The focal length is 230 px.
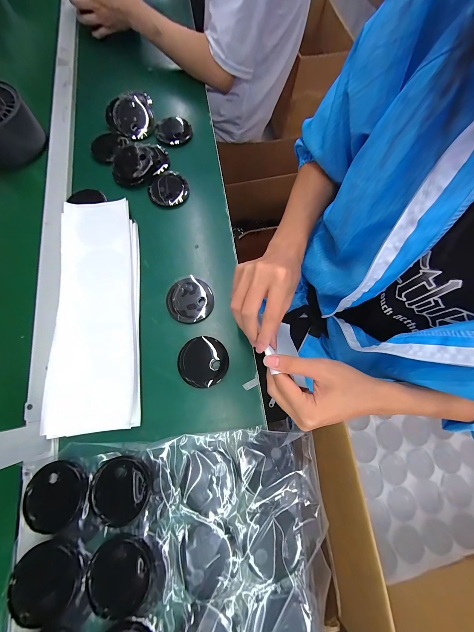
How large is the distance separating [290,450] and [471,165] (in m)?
0.355

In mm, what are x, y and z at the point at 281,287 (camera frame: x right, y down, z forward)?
(51, -33, 263)

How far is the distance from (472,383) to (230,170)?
903 mm

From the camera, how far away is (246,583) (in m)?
0.284

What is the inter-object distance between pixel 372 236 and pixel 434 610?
0.807m

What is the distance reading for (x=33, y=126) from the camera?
0.452m

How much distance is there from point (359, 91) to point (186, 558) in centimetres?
57.6

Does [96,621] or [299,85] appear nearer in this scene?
[96,621]

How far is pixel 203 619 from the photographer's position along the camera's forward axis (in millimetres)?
269

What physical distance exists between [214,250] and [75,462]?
38.5 centimetres

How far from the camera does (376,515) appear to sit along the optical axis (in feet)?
2.016

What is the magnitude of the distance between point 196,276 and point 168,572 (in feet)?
1.321

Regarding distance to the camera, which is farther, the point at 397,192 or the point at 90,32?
the point at 90,32

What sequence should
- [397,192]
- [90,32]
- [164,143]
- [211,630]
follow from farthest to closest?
[90,32]
[164,143]
[211,630]
[397,192]

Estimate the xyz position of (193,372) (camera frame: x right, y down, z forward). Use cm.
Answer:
(-6.7, 8.7, 35.5)

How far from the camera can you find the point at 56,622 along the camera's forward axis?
264mm

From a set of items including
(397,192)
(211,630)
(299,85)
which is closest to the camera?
(397,192)

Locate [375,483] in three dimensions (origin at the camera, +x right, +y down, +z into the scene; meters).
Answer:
(0.383, 0.464, 0.637)

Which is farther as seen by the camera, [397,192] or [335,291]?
[335,291]

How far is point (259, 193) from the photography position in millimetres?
1003

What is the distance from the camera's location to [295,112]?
1.284 m

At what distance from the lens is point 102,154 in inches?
18.36

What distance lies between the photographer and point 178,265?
413 mm
